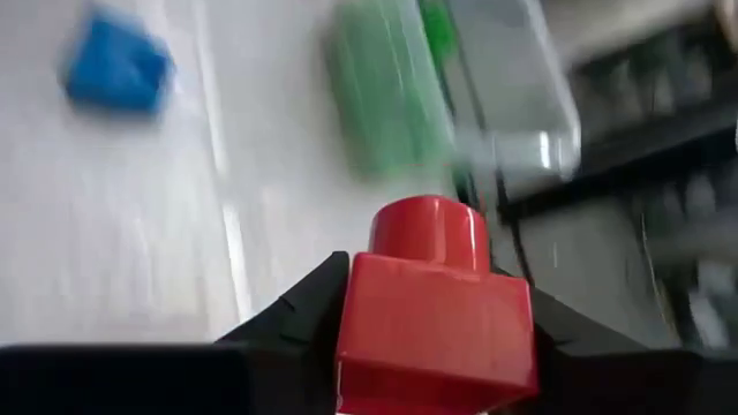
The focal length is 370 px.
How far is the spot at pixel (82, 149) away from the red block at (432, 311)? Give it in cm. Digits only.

30.7

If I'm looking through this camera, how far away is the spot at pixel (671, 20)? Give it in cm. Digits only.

223.0

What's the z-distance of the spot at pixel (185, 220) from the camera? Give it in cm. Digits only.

29.3

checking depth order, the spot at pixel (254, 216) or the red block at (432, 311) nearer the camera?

red block at (432, 311)

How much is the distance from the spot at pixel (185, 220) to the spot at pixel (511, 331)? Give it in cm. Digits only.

28.4

